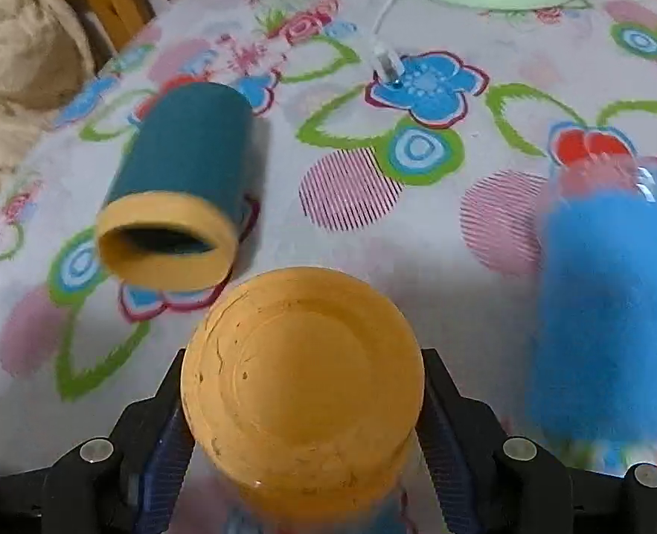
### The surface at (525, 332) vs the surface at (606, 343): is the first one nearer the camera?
no

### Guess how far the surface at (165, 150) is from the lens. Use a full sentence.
The distance between the lens and the surface at (165, 150) is 198 mm.

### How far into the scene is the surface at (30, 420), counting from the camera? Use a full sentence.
The distance from the camera to the surface at (30, 420) comes out to 194 mm.

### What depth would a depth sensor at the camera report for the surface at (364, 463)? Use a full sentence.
Judging by eye, the surface at (364, 463) is 87 mm from the camera.

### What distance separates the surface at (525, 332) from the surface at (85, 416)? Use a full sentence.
The surface at (525, 332) and the surface at (85, 416) sit about 204 mm from each other.

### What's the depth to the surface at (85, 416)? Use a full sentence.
Looking through the camera, the surface at (85, 416) is about 191 mm away.

